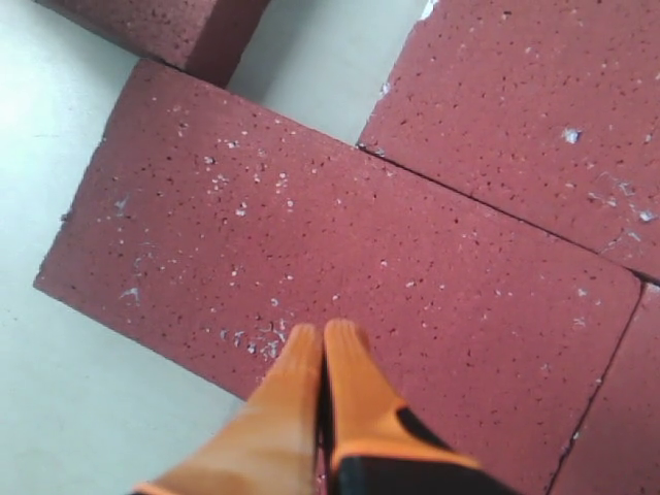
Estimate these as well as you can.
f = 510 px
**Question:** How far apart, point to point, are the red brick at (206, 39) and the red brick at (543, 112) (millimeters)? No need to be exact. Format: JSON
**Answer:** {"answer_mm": 154}

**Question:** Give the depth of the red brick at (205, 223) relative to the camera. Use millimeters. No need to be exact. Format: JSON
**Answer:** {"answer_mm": 228}

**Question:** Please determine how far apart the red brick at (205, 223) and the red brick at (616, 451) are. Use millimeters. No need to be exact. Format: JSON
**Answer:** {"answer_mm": 191}

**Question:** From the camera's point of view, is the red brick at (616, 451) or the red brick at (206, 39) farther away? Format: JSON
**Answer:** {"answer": "red brick at (206, 39)"}

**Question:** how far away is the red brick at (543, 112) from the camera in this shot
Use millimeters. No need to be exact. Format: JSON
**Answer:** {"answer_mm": 209}

